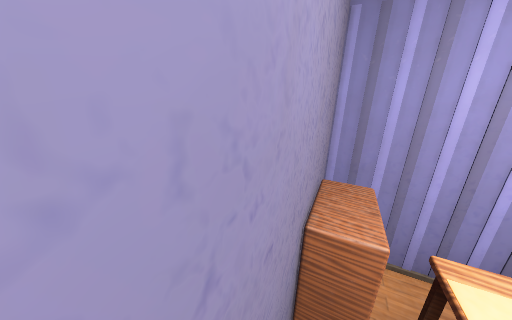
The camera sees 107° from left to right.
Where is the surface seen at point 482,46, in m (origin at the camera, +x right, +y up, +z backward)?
(1.470, 0.737, -1.245)

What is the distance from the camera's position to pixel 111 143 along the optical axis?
0.381 ft

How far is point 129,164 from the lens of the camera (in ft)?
0.420

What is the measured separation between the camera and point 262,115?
313mm

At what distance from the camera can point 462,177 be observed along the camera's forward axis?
1472 mm

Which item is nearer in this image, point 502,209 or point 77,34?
point 77,34

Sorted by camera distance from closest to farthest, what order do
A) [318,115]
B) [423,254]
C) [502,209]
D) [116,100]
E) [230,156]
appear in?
1. [116,100]
2. [230,156]
3. [318,115]
4. [502,209]
5. [423,254]

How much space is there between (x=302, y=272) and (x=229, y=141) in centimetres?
109.3

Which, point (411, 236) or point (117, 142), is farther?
point (411, 236)

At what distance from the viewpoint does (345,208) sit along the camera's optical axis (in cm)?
115.0

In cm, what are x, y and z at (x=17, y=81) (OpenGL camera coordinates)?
(-9.9, 3.3, -8.0)

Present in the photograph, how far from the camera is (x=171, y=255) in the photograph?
0.579 ft

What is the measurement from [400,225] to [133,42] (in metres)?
2.246

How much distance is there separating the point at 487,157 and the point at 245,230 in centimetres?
198.2

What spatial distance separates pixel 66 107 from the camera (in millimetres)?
95

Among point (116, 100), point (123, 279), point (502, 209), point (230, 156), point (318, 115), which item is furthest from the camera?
point (502, 209)

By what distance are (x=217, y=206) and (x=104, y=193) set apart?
131mm

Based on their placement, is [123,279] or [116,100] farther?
[123,279]

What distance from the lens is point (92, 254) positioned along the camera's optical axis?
11.6cm

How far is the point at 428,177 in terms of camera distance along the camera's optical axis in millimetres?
1563

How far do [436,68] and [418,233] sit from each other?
1.348m

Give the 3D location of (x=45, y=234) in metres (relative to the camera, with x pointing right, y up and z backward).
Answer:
(-0.105, -0.037, -0.095)

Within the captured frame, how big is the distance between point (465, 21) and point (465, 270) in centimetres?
152.8
